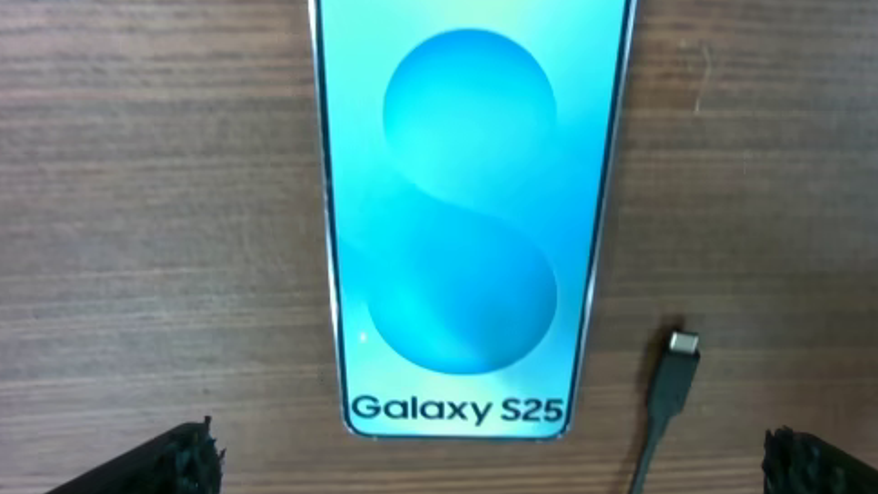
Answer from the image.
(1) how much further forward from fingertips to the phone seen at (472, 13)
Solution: approximately 6.7 cm
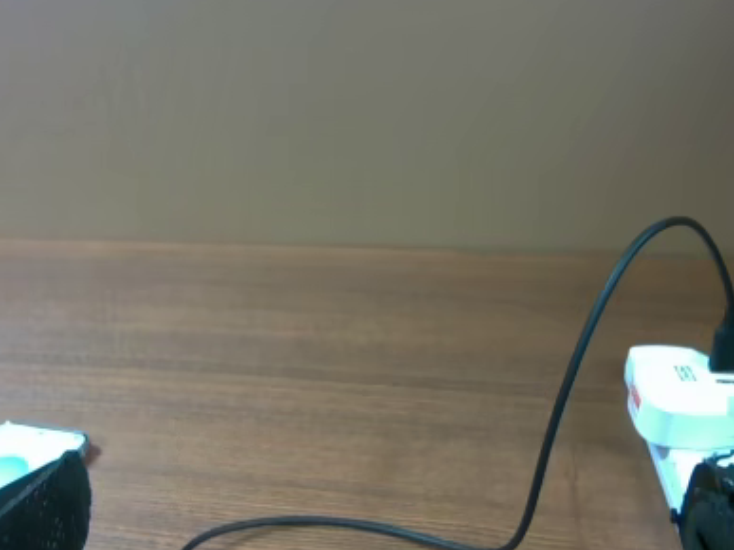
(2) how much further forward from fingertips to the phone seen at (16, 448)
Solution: approximately 21.4 cm
